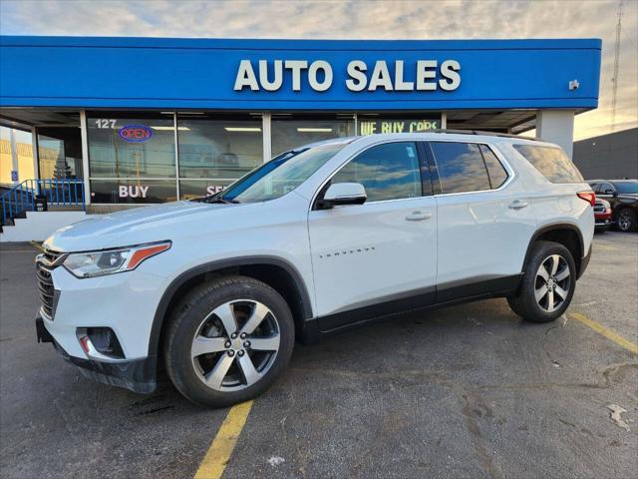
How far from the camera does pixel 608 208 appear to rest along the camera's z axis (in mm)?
12289

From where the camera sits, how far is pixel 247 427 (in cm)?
255

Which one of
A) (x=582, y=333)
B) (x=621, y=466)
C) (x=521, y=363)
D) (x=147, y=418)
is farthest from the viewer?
(x=582, y=333)

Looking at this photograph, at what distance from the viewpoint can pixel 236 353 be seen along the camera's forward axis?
8.86 feet

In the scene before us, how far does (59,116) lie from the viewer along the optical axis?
12.9 m

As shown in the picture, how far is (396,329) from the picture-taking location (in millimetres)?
4164

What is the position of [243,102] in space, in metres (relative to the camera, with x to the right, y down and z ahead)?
(-2.05, -3.73, 11.32)

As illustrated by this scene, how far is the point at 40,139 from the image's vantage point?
1416cm

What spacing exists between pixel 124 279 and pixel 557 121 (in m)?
12.8

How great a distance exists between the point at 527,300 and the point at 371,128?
9.36 metres

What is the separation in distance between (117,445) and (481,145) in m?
3.74

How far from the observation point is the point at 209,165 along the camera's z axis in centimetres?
1240

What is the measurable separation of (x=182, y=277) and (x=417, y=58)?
419 inches

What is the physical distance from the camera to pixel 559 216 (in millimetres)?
4160

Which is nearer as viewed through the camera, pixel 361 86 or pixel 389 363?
pixel 389 363

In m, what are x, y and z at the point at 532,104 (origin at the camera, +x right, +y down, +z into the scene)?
(5.82, -3.68, 11.34)

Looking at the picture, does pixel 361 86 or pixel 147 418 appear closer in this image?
pixel 147 418

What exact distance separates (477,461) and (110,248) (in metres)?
2.34

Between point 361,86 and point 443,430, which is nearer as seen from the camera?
point 443,430

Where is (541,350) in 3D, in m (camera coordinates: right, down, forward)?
(1.94, 0.97, 3.63)

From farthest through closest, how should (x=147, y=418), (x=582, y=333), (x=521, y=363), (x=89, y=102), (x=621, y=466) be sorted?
(x=89, y=102) > (x=582, y=333) > (x=521, y=363) > (x=147, y=418) > (x=621, y=466)

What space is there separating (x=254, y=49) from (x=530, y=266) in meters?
9.55

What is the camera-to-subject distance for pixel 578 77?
1119 centimetres
